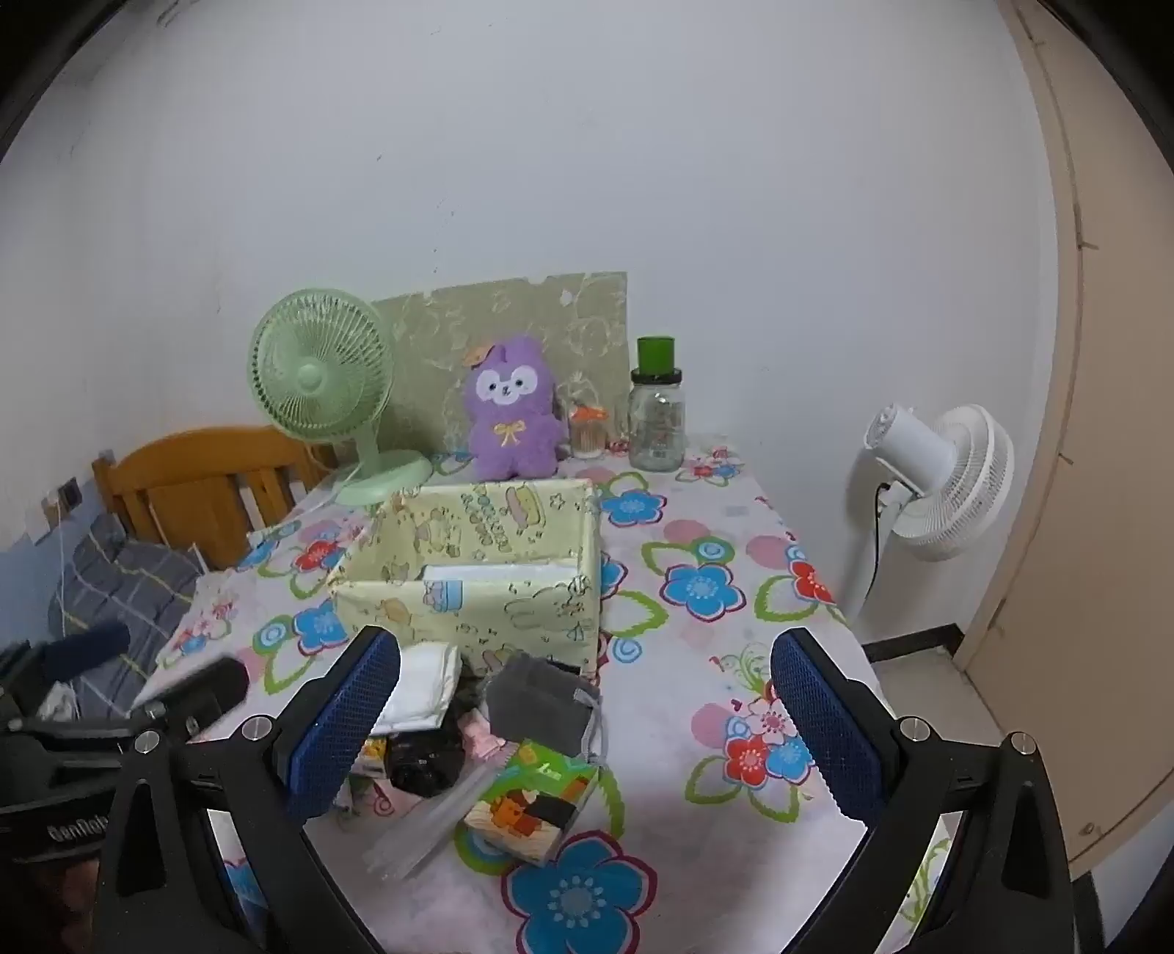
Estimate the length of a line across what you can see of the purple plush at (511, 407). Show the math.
Physical span ≈ 12.4 cm
Edge pixels: (468, 412), (552, 404)
Span in the image = √((552 − 468)² + (412 − 404)²) = 84 px
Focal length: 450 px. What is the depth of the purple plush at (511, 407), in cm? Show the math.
Distance from the camera = focal length × physical span / span in the image = 450 × 12.4 / 84 = 66.4 cm
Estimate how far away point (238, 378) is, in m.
0.681
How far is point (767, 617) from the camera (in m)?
0.365
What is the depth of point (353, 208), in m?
0.560
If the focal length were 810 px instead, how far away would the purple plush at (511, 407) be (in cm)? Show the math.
Distance from the camera = focal length × physical span / span in the image = 810 × 12.4 / 84 = 119.6 cm
